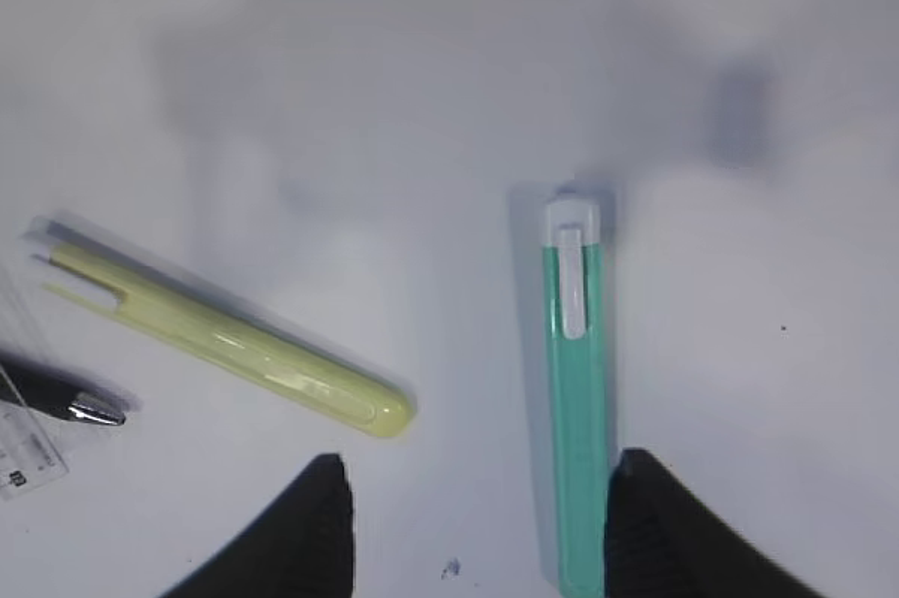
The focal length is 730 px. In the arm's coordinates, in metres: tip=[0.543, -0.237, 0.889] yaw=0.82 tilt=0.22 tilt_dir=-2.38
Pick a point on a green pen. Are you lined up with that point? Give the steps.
Green pen: pixel (576, 422)
Going straight down, the gripper lands at: (537, 292)
Gap right in the picture ≈ 0.013 m
Gap up in the picture ≈ -0.037 m
Picture right, in the arm's axes = (cos(yaw), sin(yaw)) = (cos(0.82), sin(0.82)) = (0.682, 0.731)
Picture up, in the arm's axes = (-sin(yaw), cos(yaw)) = (-0.731, 0.682)
Move = gap right × picture right + gap up × picture up = 0.013 × (0.682, 0.731) + (-0.037) × (-0.731, 0.682) = (0.036, -0.016) m
Goal = tip + move = (0.543, -0.237) + (0.036, -0.016) = (0.579, -0.253) m
Length of the move = √(0.036² + (-0.016)²) = 0.039 m
Lined up (within 0.02 m)? 0.039 ≥ 0.02, so no
